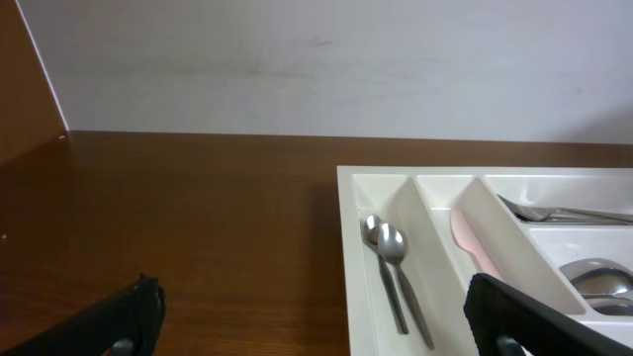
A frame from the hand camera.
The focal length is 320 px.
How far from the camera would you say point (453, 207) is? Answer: 409mm
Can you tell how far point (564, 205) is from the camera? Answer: 408mm
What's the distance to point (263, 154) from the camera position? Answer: 559mm
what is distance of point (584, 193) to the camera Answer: 400mm
